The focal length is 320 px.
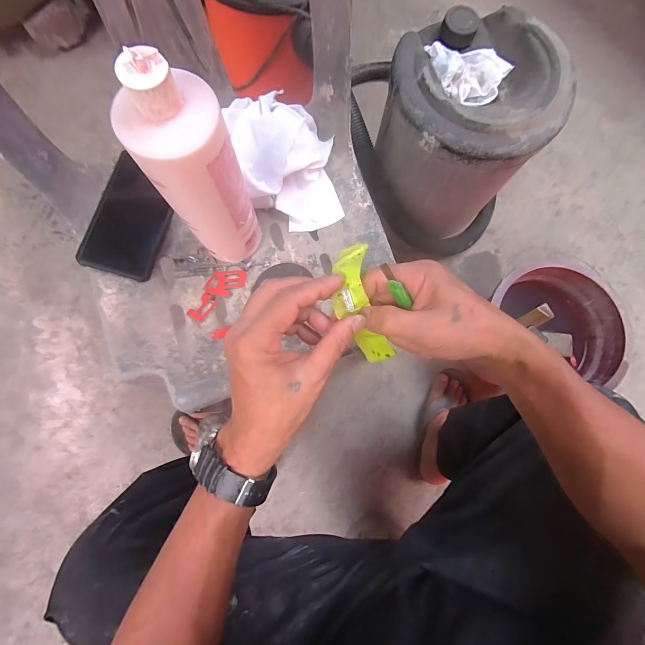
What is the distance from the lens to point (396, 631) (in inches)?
11.33

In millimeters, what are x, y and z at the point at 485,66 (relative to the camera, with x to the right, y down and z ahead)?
(252, -396, 493)

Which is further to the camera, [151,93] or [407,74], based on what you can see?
[407,74]

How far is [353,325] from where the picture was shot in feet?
0.820

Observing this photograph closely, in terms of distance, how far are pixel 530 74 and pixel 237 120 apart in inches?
18.75

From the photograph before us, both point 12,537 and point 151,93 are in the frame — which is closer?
point 151,93

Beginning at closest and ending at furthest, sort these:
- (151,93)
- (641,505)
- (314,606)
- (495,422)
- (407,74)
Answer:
(151,93), (641,505), (314,606), (495,422), (407,74)

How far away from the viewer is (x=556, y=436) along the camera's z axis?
0.864 ft

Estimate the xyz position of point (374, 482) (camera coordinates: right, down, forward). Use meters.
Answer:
(0.122, 0.375, 0.744)

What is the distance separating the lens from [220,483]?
23.5 centimetres

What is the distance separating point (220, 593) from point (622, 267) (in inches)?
43.42

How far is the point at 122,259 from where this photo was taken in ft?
1.333

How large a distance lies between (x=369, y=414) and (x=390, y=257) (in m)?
0.460

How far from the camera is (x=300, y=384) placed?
23.3 cm

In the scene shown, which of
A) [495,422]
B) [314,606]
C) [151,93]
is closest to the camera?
[151,93]

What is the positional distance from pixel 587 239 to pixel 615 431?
2.776 feet

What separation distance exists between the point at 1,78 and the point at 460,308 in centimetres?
134.4

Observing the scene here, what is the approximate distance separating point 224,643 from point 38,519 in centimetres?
68.1

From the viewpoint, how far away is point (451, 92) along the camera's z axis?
1.704 ft

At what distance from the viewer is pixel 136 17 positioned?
33.8 centimetres

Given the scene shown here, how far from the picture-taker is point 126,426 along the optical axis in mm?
741

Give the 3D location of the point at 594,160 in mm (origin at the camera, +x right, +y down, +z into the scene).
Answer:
(777, -462, 902)

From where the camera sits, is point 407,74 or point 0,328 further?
point 0,328
